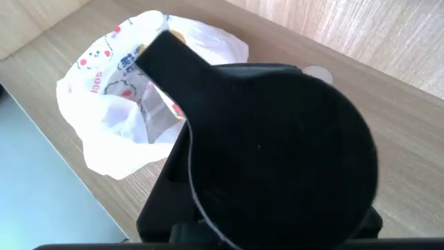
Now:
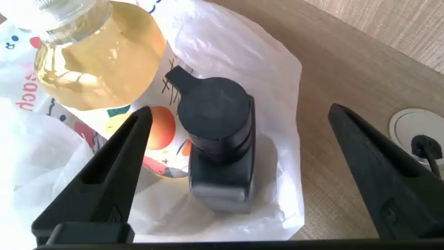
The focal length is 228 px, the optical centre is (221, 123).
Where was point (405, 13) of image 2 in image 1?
[299, 16]
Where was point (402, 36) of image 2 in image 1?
[301, 28]
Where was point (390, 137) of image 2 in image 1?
hidden
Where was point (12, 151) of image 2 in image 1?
[96, 115]
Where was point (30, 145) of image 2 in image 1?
[104, 111]
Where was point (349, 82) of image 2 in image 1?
[279, 57]
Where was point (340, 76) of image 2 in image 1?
[274, 54]
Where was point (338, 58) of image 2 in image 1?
[272, 44]
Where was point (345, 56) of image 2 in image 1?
[276, 43]
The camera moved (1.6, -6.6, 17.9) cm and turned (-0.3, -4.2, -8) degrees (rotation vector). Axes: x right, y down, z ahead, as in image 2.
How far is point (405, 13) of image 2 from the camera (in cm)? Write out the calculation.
In image 1: (299, 16)
Lens distortion: small
Without the rotation = (299, 16) rotated by (0.3, 4.2, 8) degrees = (333, 25)
Shift in x = 333 - 405 = -72 px
Pixels from centre = 333 - 221 = 112 px
Depth = (focal length * move right - pixels from centre * move ahead) / shift = (228 * 1.6 - 112 * 17.9) / (-72) = (364.8 - 2004.8) / (-72) = -1640 / (-72) = 22.8 cm
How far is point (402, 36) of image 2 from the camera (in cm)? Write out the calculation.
In image 1: (301, 28)
Lens distortion: small
Without the rotation = (301, 28) rotated by (0.3, 4.2, 8) degrees = (334, 37)
Shift in x = 334 - 402 = -68 px
Pixels from centre = 334 - 221 = 113 px
Depth = (focal length * move right - pixels from centre * move ahead) / shift = (228 * 1.6 - 113 * 17.9) / (-68) = (364.8 - 2022.7) / (-68) = -1657.9 / (-68) = 24.4 cm
